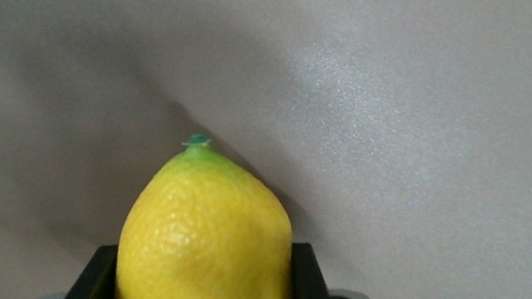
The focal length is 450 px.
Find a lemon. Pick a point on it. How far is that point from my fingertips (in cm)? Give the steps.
Where the fingertips would meet: pixel (205, 261), depth ≈ 16.4 cm
Lemon: pixel (202, 296), depth ≈ 12.3 cm
Forward = object depth - fingertip depth = 12.3 - 16.4 = -4.1 cm
Right of the fingertips ≈ 0.2 cm
Down from the fingertips ≈ -0.5 cm
Straight-line distance = sqrt(forward^2 + right^2 + down^2) = sqrt((-4.1)^2 + 0.2^2 + (-0.5)^2) = 4.1 cm
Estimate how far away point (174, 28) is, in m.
0.168
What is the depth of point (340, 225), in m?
0.176
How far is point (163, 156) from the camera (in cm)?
17.4
